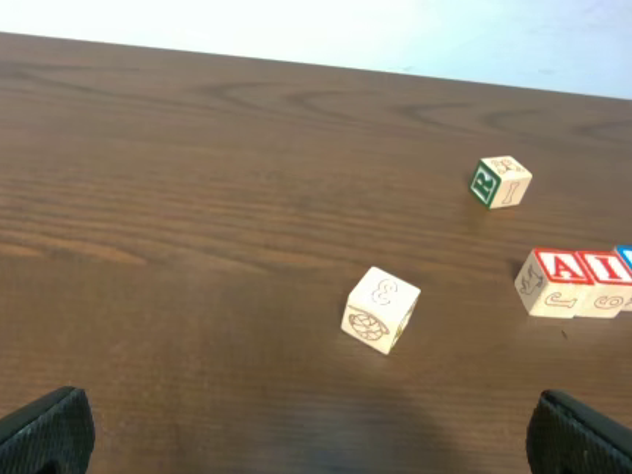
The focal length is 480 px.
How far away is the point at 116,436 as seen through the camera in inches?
8.19

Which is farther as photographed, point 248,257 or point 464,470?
point 248,257

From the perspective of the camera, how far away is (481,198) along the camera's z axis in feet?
1.26

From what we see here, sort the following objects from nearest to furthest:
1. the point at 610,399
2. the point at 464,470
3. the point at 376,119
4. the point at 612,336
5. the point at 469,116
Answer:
1. the point at 464,470
2. the point at 610,399
3. the point at 612,336
4. the point at 376,119
5. the point at 469,116

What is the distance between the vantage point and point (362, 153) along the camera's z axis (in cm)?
42.2

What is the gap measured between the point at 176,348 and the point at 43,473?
6.71 inches

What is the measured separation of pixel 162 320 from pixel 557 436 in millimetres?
215

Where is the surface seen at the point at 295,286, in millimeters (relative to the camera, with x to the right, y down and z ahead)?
(-13, 30, 290)

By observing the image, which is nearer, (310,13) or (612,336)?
(612,336)

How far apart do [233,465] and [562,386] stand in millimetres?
180

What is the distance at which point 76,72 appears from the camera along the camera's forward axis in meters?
0.47

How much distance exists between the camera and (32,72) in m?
0.46

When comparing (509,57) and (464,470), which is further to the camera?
(509,57)

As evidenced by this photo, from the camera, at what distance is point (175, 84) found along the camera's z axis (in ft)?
1.56

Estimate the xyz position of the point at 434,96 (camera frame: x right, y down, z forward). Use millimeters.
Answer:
(132, -156, 534)

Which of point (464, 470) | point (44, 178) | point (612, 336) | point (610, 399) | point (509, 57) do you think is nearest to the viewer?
point (464, 470)

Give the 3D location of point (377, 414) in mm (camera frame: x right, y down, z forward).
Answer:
(30, 87, 233)

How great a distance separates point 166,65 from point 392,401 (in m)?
0.43

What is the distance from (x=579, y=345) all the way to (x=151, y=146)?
33.9 centimetres

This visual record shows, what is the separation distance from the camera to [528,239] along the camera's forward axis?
14.05 inches

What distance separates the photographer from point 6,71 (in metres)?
0.46

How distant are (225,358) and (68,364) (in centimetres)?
7.7

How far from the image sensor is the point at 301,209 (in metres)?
0.35
